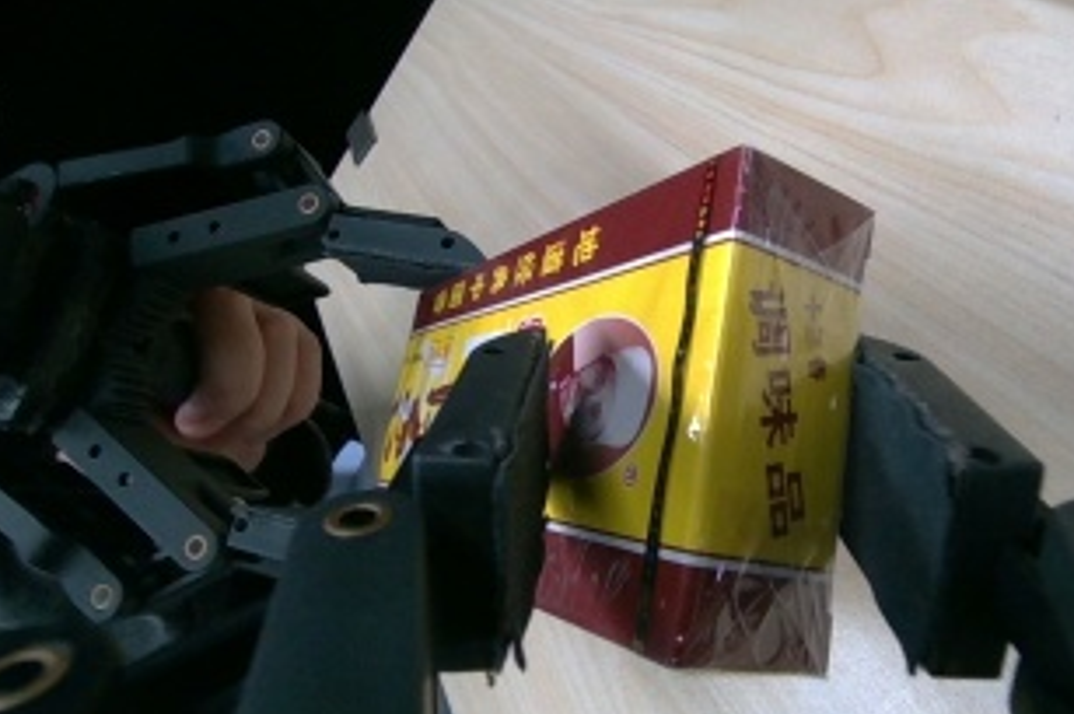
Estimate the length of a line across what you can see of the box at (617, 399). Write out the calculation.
Actual span ~ 5.2 cm
Edge pixels: (594, 631), (639, 195)
Span in pixels = sqrt((639 - 594)**2 + (631 - 195)**2) = 438 px
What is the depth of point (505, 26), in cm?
39.0
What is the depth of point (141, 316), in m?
0.181
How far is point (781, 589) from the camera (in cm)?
8.2
